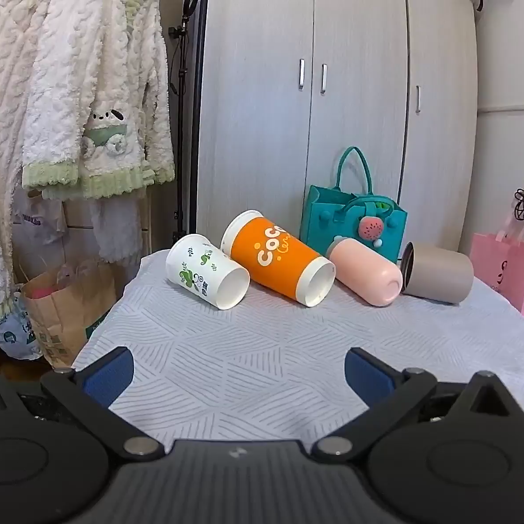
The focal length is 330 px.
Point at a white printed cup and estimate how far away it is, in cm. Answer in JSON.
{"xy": [196, 266], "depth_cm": 36.2}
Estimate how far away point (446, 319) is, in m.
0.369
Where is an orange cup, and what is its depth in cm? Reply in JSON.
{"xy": [277, 260], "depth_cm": 38.3}
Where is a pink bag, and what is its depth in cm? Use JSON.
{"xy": [508, 264], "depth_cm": 76.7}
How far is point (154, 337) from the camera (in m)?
0.306
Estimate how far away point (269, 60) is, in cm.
85.3
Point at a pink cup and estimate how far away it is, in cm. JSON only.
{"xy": [365, 272], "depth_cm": 39.3}
